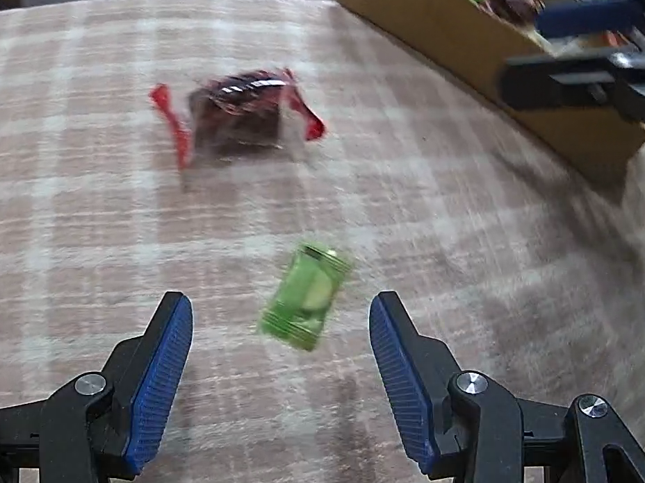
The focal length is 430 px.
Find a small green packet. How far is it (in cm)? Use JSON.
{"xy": [305, 296], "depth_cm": 17.4}
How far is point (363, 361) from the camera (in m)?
0.164
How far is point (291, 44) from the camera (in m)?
0.264
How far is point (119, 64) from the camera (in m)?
0.228
